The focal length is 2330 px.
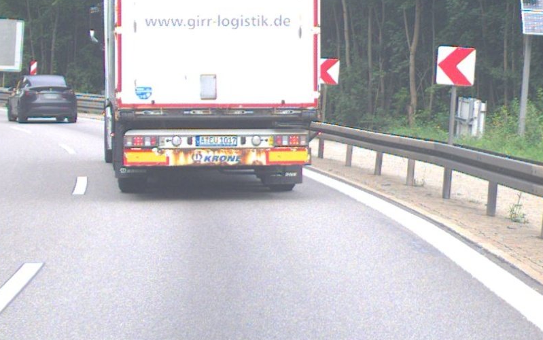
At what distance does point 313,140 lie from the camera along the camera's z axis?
92.3ft

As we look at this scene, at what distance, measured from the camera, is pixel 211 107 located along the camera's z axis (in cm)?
2809

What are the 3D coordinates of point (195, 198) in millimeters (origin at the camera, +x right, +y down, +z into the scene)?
(-956, 365, 29450)

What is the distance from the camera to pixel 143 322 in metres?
14.9

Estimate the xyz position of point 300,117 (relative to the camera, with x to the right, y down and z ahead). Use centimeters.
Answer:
(35, -63, 2825)

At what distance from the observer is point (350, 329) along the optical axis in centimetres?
1451

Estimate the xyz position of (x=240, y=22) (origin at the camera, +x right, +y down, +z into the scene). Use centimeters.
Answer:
(-37, -177, 2809)

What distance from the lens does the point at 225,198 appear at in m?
29.7

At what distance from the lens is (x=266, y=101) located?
28.1m

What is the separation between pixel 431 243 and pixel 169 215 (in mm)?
5222

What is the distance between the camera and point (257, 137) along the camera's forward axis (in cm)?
2849

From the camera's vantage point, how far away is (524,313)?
15522 millimetres

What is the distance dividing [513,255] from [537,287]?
280cm

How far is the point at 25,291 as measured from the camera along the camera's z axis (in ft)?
55.9
